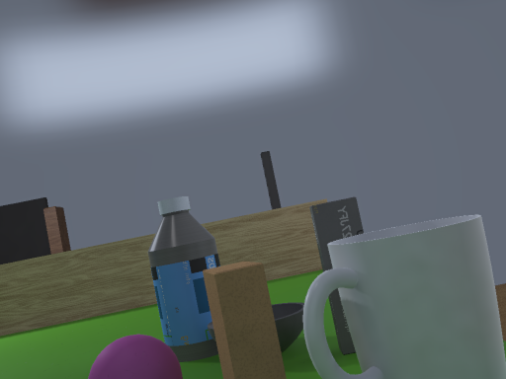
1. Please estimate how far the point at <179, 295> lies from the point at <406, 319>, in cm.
27.4
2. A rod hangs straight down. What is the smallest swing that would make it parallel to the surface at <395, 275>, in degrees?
2
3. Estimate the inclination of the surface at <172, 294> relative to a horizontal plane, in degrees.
90
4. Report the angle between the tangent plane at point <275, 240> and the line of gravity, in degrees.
0
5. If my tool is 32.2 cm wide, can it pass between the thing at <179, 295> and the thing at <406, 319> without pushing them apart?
nope
